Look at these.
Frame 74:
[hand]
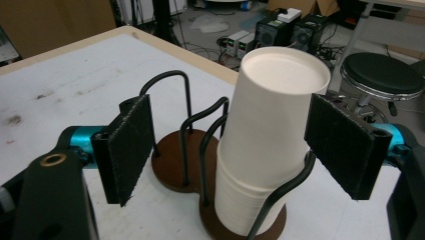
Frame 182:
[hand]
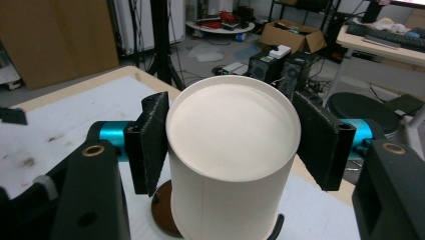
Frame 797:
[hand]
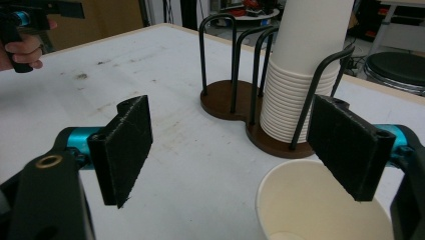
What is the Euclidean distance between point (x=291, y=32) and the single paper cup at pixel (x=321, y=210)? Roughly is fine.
Estimated: 162 mm.
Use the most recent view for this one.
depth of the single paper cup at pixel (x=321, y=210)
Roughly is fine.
The camera is 169 mm from the single paper cup at pixel (x=321, y=210).
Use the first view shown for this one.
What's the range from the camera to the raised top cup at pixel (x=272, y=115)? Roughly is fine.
It's 128 mm away.
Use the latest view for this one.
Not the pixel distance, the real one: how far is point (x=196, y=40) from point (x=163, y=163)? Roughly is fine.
It's about 440 mm.
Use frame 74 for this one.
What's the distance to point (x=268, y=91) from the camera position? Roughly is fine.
Around 119 mm.
